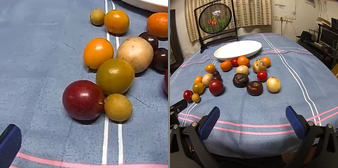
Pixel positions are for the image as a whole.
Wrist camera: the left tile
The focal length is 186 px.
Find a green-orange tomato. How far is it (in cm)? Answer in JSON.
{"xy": [115, 76], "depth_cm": 18.3}
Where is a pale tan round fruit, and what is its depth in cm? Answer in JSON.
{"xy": [135, 55], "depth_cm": 20.5}
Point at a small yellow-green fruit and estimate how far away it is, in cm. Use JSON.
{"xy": [118, 107], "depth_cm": 16.9}
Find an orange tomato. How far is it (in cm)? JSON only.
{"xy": [98, 53], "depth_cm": 21.0}
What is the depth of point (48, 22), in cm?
29.4
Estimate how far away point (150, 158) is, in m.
0.139
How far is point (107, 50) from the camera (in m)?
0.213
